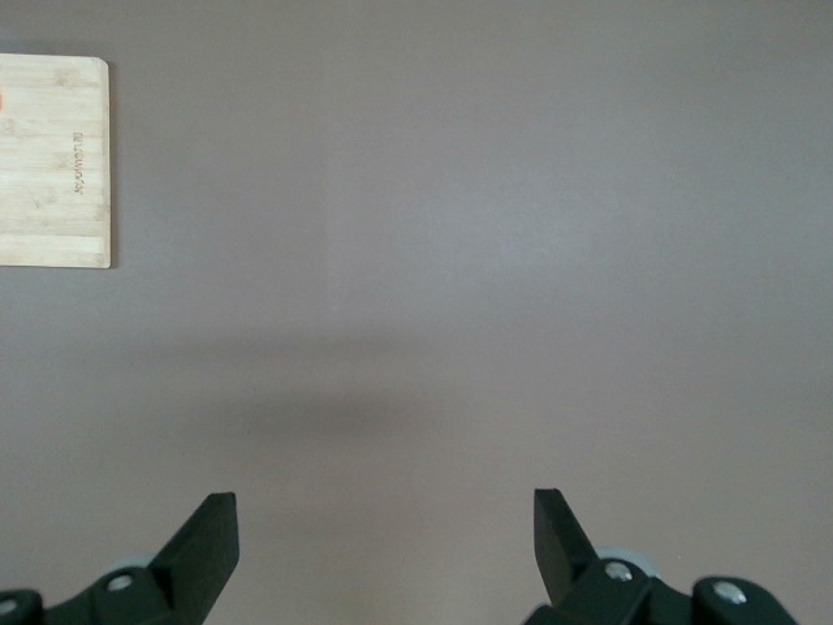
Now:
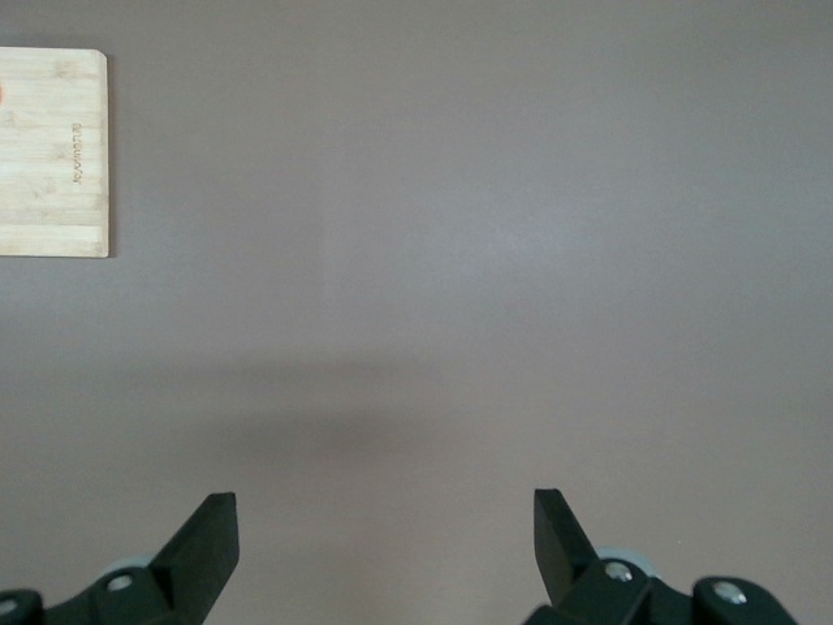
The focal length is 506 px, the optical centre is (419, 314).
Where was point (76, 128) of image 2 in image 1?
[77, 137]
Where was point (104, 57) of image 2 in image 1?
[106, 65]
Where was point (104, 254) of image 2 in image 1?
[106, 265]
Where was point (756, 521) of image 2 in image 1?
[757, 537]
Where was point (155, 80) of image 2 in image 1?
[157, 88]
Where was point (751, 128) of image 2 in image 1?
[761, 143]
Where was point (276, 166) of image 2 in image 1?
[280, 177]
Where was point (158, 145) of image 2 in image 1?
[160, 154]
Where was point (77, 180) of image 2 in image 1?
[78, 190]
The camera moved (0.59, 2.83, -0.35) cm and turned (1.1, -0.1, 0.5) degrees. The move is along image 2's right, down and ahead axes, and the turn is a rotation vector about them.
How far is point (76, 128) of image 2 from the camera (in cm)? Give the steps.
Same point in image 1: (77, 137)
Lens distortion: small
Corrected for the turn = (77, 137) rotated by (-1.1, 0.1, -0.5) degrees = (79, 151)
Shift in y = 151 - 128 = 23 px
Pixels from centre = 151 - 314 = -163 px
Depth = (focal length * move down - pixels from centre * move ahead) / shift = (506 * 2.83 - (-163) * (-0.35)) / 23 = (1431.98 - 57.05) / 23 = 1374.93 / 23 = 59.8 cm
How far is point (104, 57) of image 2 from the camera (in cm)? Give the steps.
Same point in image 1: (106, 65)
Lens distortion: small
Corrected for the turn = (106, 65) rotated by (-1.1, 0.1, -0.5) degrees = (108, 80)
Shift in y = 80 - 57 = 23 px
Pixels from centre = 80 - 314 = -234 px
Depth = (focal length * move down - pixels from centre * move ahead) / shift = (506 * 2.83 - (-234) * (-0.35)) / 23 = (1431.98 - 81.9) / 23 = 1350.08 / 23 = 58.7 cm
